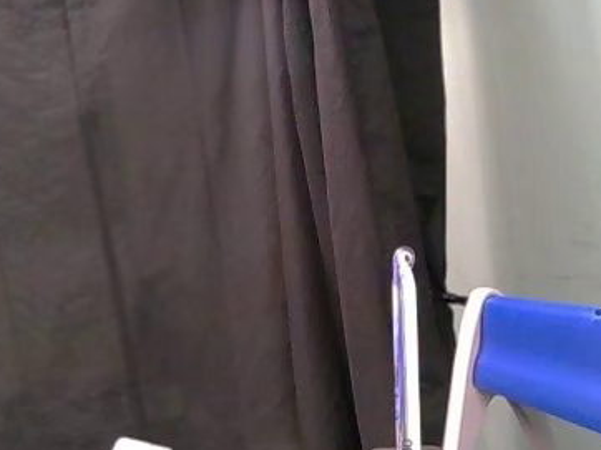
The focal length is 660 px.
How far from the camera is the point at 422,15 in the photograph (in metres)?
1.192

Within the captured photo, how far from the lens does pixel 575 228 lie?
0.982m

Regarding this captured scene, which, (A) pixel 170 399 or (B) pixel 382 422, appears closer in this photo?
(B) pixel 382 422

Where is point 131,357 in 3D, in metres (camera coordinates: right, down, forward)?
(-0.287, 0.229, 1.154)

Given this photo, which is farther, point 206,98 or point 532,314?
point 206,98

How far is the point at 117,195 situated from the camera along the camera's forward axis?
1.160 m

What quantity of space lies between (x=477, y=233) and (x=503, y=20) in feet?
1.372

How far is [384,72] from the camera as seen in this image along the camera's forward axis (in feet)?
3.065

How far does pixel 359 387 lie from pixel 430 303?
163 mm

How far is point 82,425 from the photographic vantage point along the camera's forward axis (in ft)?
3.774

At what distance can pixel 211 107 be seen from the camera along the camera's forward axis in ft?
3.827

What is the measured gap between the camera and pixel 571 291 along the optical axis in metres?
1.006

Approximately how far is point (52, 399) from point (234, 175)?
1.612ft

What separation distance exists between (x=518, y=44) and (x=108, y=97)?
2.313 feet

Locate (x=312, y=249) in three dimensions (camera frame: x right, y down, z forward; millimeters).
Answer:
(21, 38, 990)

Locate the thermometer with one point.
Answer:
(404, 387)

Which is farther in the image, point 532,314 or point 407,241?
point 407,241

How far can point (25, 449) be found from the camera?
114.8 centimetres
